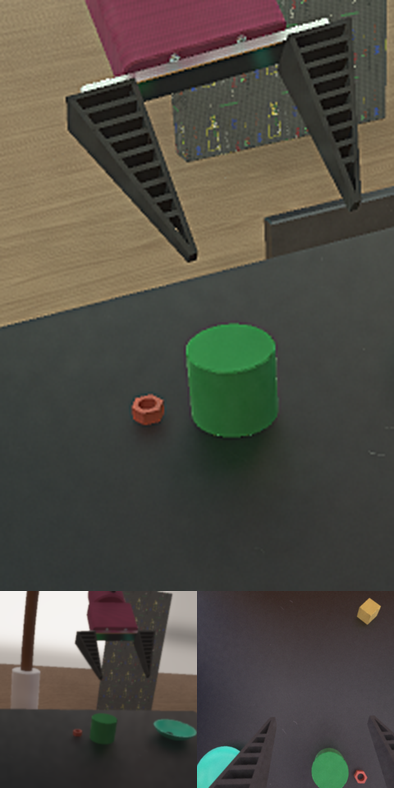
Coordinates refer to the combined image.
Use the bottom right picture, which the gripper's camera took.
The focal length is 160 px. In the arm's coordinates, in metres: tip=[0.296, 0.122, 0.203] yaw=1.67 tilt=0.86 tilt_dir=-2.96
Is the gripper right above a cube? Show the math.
Cube: pixel (368, 611)
Going straight down, the gripper lands at: (324, 724)
Error right in the picture ≈ 0.084 m
Error up in the picture ≈ 0.193 m
Picture right, in the arm's axes = (cos(yaw), sin(yaw)) = (cos(1.67), sin(1.67)) = (-0.099, 0.995)
Picture up, in the arm's axes = (-sin(yaw), cos(yaw)) = (-0.995, -0.099)
Move = error right × picture right + error up × picture up = 0.084 × (-0.099, 0.995) + 0.193 × (-0.995, -0.099) = (-0.200, 0.064) m
Target = tip + move = (0.296, 0.122) + (-0.200, 0.064) = (0.096, 0.186) m
Distance to move = √((-0.200)² + 0.064²) = 0.210 m
Lined up (within 0.02 m)? 0.210 ≥ 0.02, so no
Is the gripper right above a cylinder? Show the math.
Cylinder: pixel (329, 769)
Going straight down, the gripper lands at: (324, 724)
Error right in the picture ≈ 0.005 m
Error up in the picture ≈ -0.060 m
Picture right, in the arm's axes = (cos(yaw), sin(yaw)) = (cos(1.67), sin(1.67)) = (-0.099, 0.995)
Picture up, in the arm's axes = (-sin(yaw), cos(yaw)) = (-0.995, -0.099)
Move = error right × picture right + error up × picture up = 0.005 × (-0.099, 0.995) + (-0.060) × (-0.995, -0.099) = (0.059, 0.011) m
Target = tip + move = (0.296, 0.122) + (0.059, 0.011) = (0.355, 0.133) m
Distance to move = √(0.059² + 0.011²) = 0.060 m
Lined up (within 0.02 m)? 0.060 ≥ 0.02, so no
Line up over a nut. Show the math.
Nut: pixel (362, 780)
Going straight down, the gripper lands at: (324, 724)
Error right in the picture ≈ 0.054 m
Error up in the picture ≈ -0.085 m
Picture right, in the arm's axes = (cos(yaw), sin(yaw)) = (cos(1.67), sin(1.67)) = (-0.099, 0.995)
Picture up, in the arm's axes = (-sin(yaw), cos(yaw)) = (-0.995, -0.099)
Move = error right × picture right + error up × picture up = 0.054 × (-0.099, 0.995) + (-0.085) × (-0.995, -0.099) = (0.079, 0.062) m
Target = tip + move = (0.296, 0.122) + (0.079, 0.062) = (0.375, 0.184) m
Distance to move = √(0.079² + 0.062²) = 0.100 m
Already lined up (within 0.02 m)? 0.100 ≥ 0.02, so no
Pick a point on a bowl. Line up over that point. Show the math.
Bowl: pixel (213, 766)
Going straight down, the gripper lands at: (324, 724)
Error right in the picture ≈ -0.184 m
Error up in the picture ≈ -0.063 m
Picture right, in the arm's axes = (cos(yaw), sin(yaw)) = (cos(1.67), sin(1.67)) = (-0.099, 0.995)
Picture up, in the arm's axes = (-sin(yaw), cos(yaw)) = (-0.995, -0.099)
Move = error right × picture right + error up × picture up = -0.184 × (-0.099, 0.995) + (-0.063) × (-0.995, -0.099) = (0.081, -0.177) m
Target = tip + move = (0.296, 0.122) + (0.081, -0.177) = (0.377, -0.055) m
Distance to move = √(0.081² + (-0.177)²) = 0.195 m
Already lined up (within 0.02 m)? 0.195 ≥ 0.02, so no
